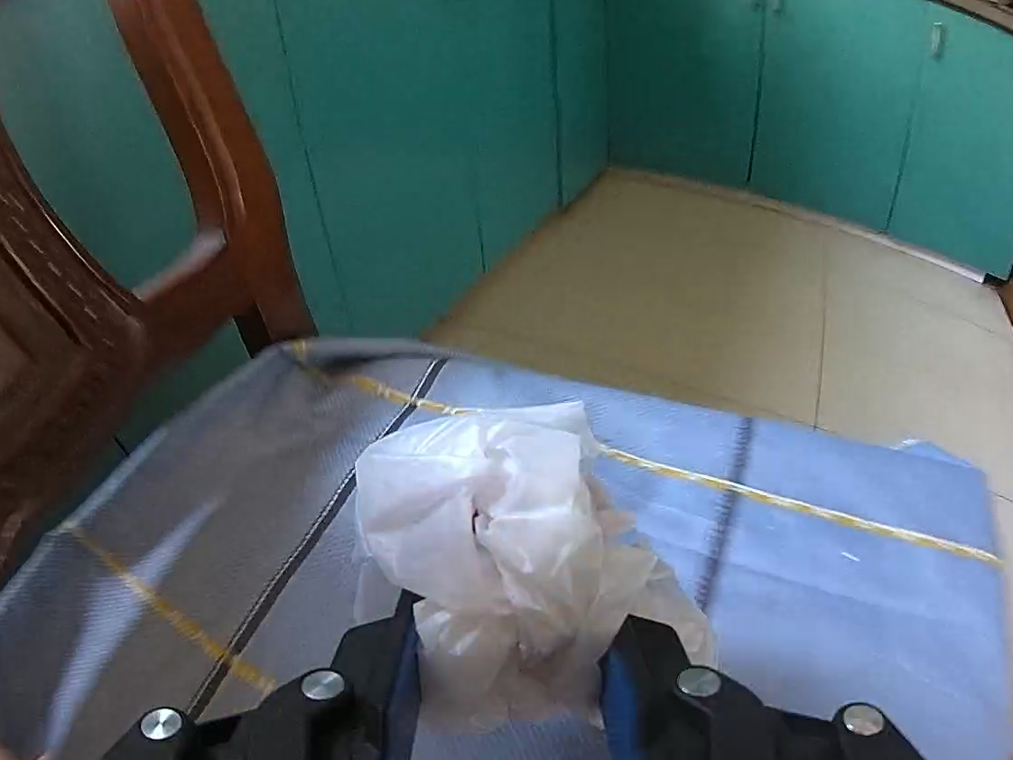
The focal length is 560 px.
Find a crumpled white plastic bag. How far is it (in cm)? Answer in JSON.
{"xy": [504, 522], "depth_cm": 9.6}
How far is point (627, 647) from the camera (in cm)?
8.8
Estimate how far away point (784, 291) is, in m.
1.10
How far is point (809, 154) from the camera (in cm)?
120.3
